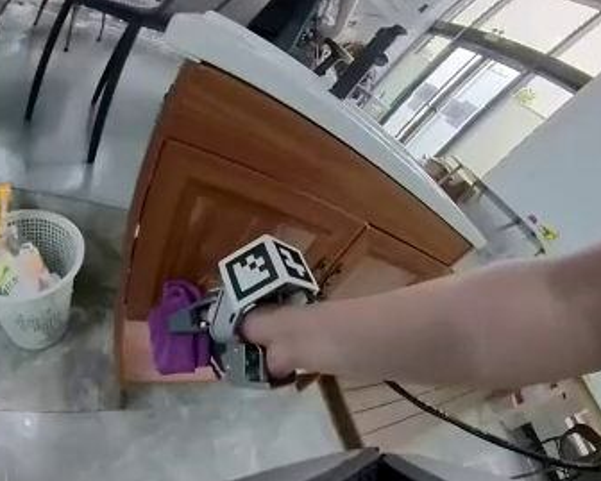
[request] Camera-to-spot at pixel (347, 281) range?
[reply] Approximately 49.7 centimetres.
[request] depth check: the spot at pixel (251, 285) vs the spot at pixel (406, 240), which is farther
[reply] The spot at pixel (406, 240), I'd say.
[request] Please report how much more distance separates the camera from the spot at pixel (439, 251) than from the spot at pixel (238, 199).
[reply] Estimated 17.1 centimetres.
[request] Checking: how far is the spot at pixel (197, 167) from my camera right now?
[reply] 29.4 centimetres from the camera.
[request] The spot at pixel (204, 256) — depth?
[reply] Estimated at 37.6 centimetres.
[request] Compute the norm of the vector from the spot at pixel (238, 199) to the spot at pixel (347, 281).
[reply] It's about 26.0 centimetres.
